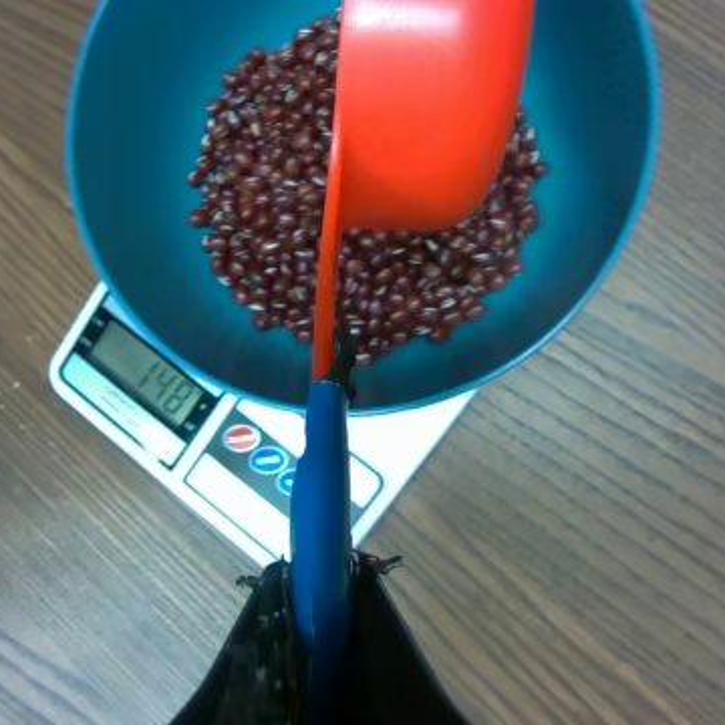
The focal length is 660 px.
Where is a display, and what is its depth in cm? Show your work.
Location: (146, 373)
Edge pixels: (100, 339), (190, 410)
Apparent size = √((190 - 100)² + (410 - 339)²) = 115 px
Actual size ≈ 5.0 cm
Distance from the camera = focal length · actual size / apparent size = 660 · 5.0 / 115 = 28.7 cm
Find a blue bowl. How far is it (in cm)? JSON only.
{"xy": [164, 47], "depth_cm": 21.7}
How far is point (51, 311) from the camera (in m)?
0.302
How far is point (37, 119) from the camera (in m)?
0.308
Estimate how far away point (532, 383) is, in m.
0.268
